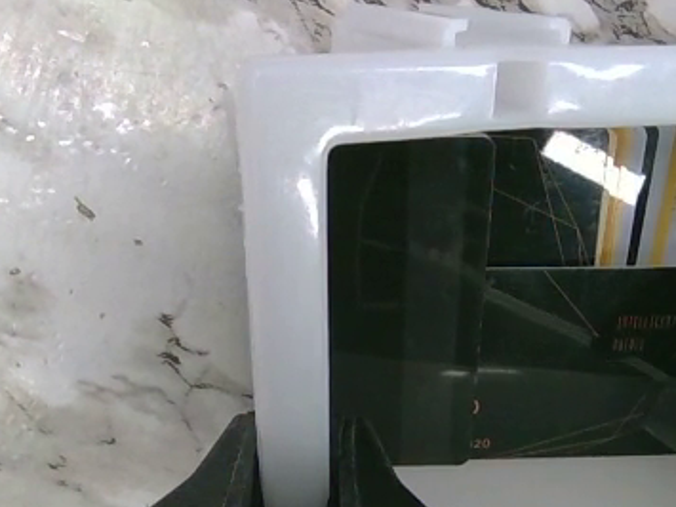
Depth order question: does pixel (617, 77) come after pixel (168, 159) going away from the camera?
no
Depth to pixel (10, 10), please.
Approximately 175 millimeters.
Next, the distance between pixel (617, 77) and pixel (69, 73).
They're about 127 millimeters apart.
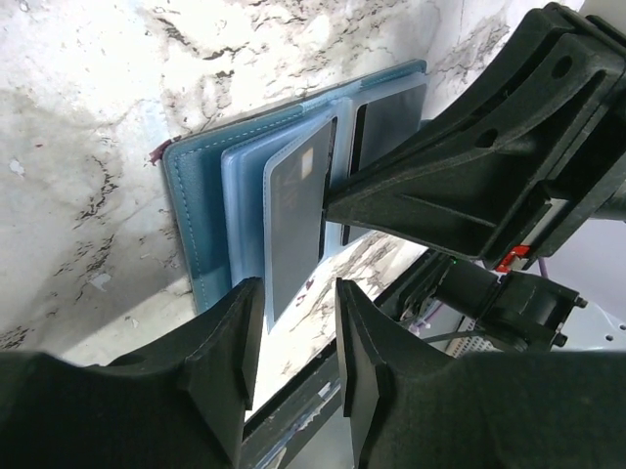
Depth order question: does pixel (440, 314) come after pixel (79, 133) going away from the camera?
yes
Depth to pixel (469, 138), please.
Approximately 157 millimeters.
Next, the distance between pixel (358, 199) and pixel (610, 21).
They're about 120 millimeters apart.
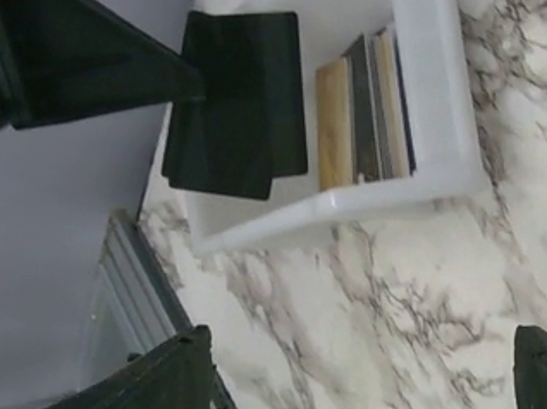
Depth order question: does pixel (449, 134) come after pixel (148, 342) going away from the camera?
no
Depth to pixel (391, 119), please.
Approximately 342 millimeters.
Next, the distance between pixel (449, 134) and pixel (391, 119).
They're about 56 millimeters apart.
